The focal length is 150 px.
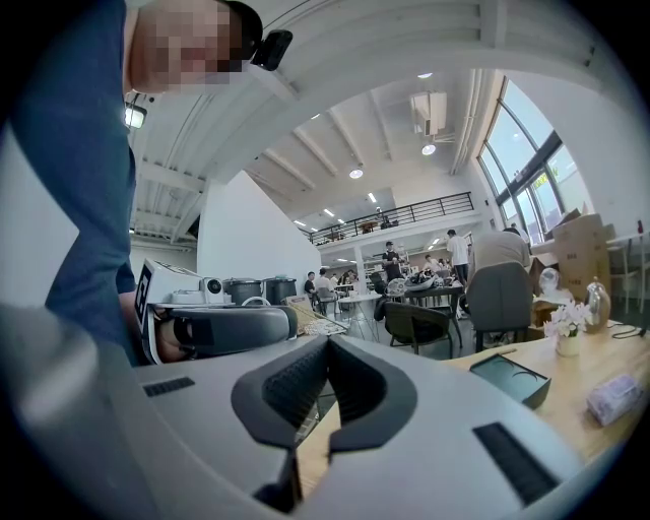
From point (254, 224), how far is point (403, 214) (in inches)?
230.43

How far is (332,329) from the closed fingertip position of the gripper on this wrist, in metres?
1.143

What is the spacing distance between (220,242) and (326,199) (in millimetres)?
5814

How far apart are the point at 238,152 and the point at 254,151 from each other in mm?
249

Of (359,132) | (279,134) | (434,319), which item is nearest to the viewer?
(434,319)

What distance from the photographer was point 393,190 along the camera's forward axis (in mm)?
6233

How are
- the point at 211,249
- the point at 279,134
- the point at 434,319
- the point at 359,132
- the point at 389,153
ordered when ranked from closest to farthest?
the point at 434,319, the point at 279,134, the point at 211,249, the point at 359,132, the point at 389,153

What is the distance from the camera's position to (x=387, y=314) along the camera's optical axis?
1089mm

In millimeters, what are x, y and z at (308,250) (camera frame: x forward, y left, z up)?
(5159, 664, 329)

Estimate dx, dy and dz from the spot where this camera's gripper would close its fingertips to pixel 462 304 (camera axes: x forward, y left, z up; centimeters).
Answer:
(99.7, -122.7, -34.7)

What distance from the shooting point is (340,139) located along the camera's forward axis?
5.151 meters

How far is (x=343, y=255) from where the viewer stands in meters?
7.093

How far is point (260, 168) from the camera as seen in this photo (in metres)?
5.579

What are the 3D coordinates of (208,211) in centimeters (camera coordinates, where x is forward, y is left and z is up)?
(168.6, 157.3, 63.9)

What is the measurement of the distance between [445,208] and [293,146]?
6.650 m

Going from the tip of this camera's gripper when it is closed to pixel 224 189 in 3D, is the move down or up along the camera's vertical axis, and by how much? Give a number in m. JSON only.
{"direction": "up", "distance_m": 1.112}

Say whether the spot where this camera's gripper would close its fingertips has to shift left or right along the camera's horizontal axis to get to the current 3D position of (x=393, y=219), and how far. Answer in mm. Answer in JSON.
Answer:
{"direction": "right", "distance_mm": 2896}

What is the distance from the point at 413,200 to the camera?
19.457ft

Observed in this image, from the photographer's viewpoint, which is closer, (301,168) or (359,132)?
(359,132)

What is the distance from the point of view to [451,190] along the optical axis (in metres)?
5.147

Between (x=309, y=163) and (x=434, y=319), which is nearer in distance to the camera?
(x=434, y=319)

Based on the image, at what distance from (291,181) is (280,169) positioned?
83.8 centimetres

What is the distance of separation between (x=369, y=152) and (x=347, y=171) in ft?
4.290

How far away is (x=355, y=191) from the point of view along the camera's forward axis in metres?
6.501

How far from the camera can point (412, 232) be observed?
5773 mm

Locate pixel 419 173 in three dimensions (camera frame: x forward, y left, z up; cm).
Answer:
(566.6, -405.8, 383.8)
